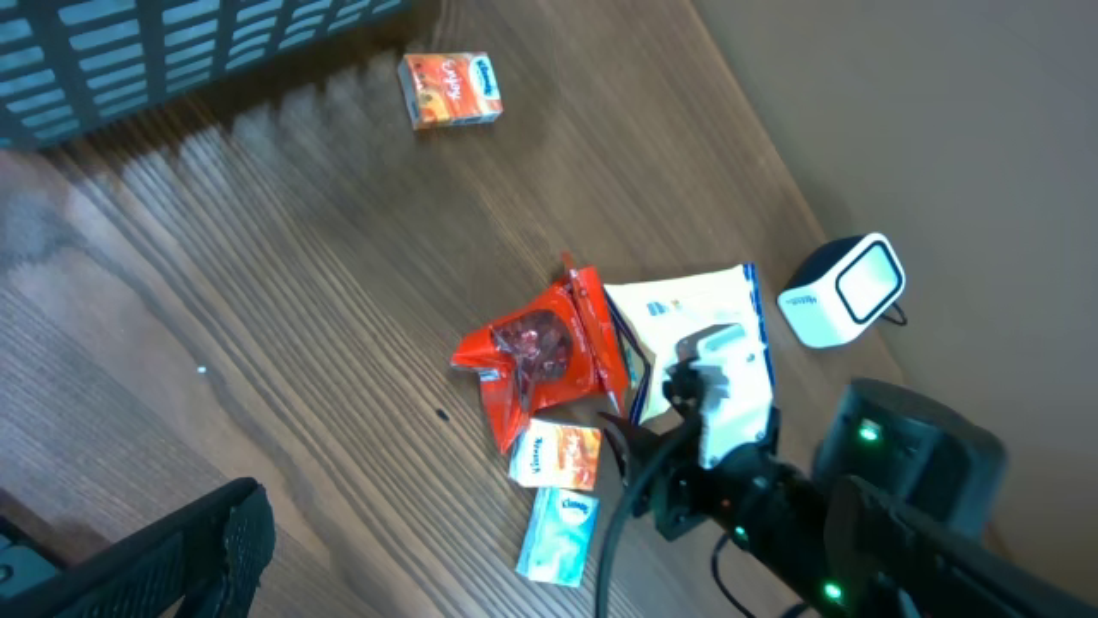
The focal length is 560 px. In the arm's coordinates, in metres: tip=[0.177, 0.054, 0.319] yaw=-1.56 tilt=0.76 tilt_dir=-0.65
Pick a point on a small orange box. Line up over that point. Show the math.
Small orange box: pixel (450, 90)
Spot straight below the gripper: (302, 405)
Error right in the image ≈ 0.089 m
Error up in the image ≈ 0.244 m
Image right, in the arm's axes = (cos(yaw), sin(yaw)) = (cos(-1.56), sin(-1.56)) = (0.011, -1.000)
Image up, in the arm's axes = (-sin(yaw), cos(yaw)) = (1.000, 0.011)
Move = error right · image right + error up · image up = 0.089 · (0.011, -1.000) + 0.244 · (1.000, 0.011) = (0.245, -0.086) m
Goal = tip + move = (0.177, 0.054) + (0.245, -0.086) = (0.422, -0.032) m
Length of the move = √(0.245² + (-0.086)²) = 0.260 m
Lined up before the move (within 0.02 m)? 0.260 ≥ 0.02, so no
